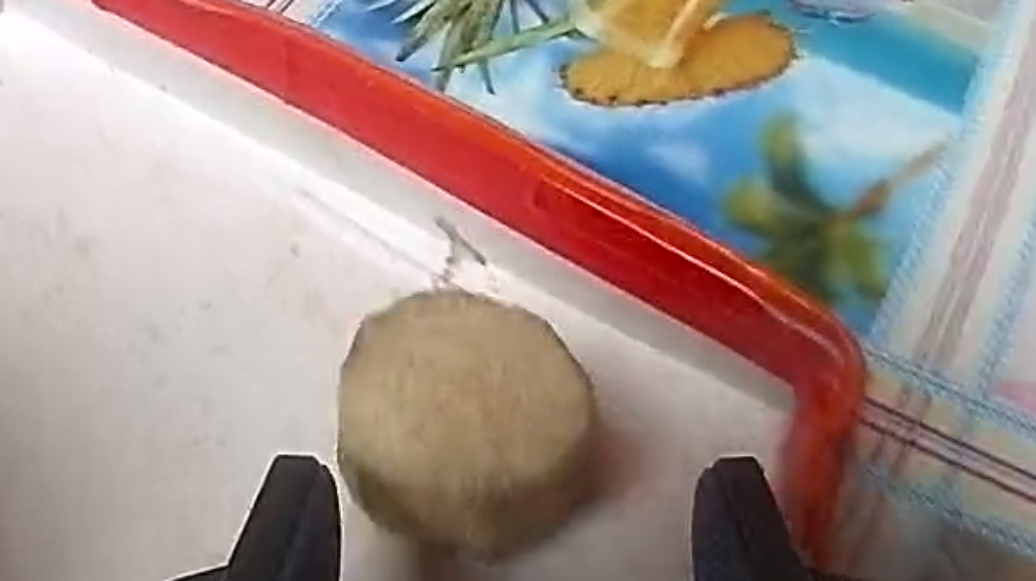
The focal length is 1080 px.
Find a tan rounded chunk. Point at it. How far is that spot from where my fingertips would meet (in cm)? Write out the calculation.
Where the fingertips would meet: at (513, 502), depth ≈ 12.9 cm
Tan rounded chunk: at (469, 423), depth ≈ 12.8 cm
Forward = object depth − fingertip depth = 12.8 − 12.9 = -0.1 cm
Right of the fingertips ≈ -0.5 cm
Down from the fingertips ≈ -1.0 cm
Total distance = √(forward² + right² + down²) = √((-0.1)² + (-0.5)² + (-1.0)²) = 1.1 cm
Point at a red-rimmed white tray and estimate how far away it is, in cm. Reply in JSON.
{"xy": [97, 216], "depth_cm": 18.5}
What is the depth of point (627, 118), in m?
0.194
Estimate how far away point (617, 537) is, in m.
0.148
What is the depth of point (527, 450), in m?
0.127
